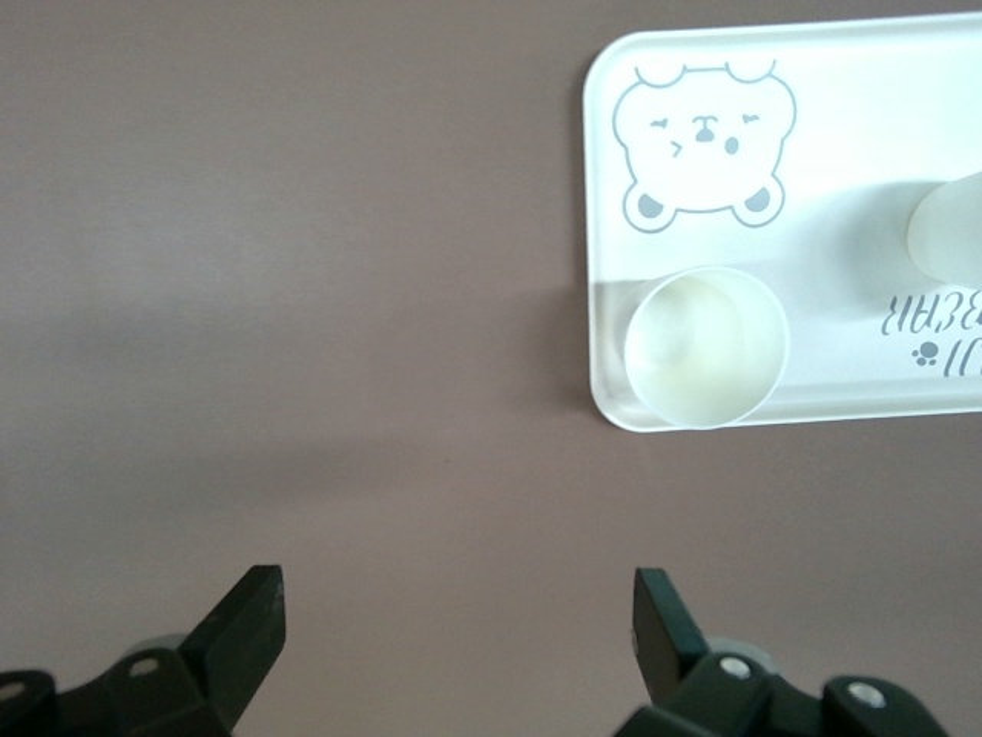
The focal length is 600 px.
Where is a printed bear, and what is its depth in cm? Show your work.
Pixel: (703, 134)
Opposite edges: (626, 152), (782, 143)
Span in pixels = sqrt((782 - 626)**2 + (152 - 143)**2) = 156 px
Actual span ~ 8.9 cm
Distance = focal length * actual span / span in pixels = 600 * 8.9 / 156 = 34.2 cm
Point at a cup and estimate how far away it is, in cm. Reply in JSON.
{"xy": [708, 329], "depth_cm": 35.3}
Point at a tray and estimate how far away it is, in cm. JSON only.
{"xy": [837, 122], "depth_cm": 33.1}
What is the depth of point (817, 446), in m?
0.37
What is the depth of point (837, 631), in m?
0.40
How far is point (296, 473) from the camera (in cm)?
37.2
